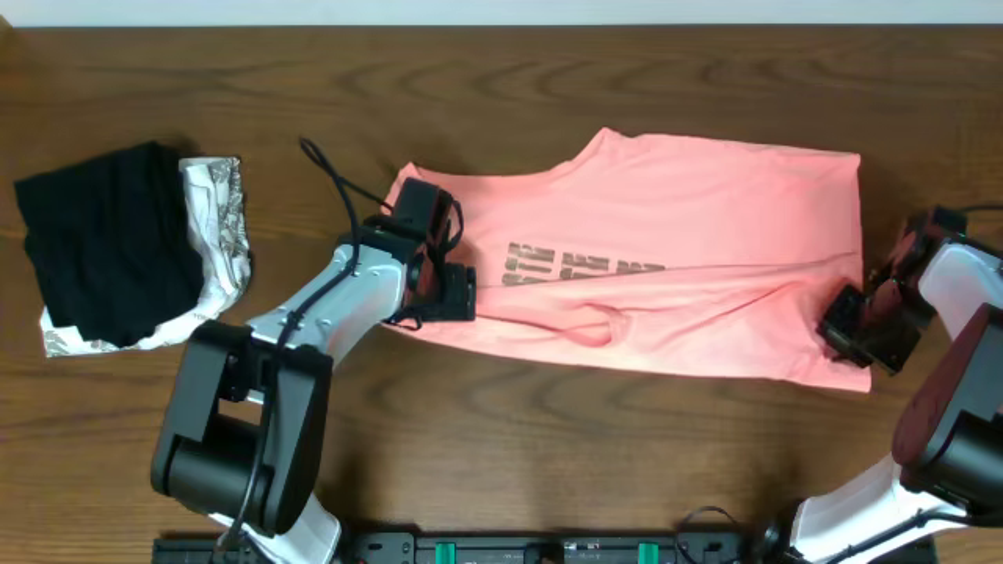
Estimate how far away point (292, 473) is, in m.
0.461
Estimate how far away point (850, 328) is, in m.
0.823
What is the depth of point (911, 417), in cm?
51.9
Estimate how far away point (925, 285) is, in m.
0.654
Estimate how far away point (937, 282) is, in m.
0.638
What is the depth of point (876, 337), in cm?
79.1
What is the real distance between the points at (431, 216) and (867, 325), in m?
0.493
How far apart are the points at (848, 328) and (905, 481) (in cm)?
34.4
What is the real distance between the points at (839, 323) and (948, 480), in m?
0.361
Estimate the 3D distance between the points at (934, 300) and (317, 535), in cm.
59.1
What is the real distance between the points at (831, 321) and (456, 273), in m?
0.437
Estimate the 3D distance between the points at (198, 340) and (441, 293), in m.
0.371
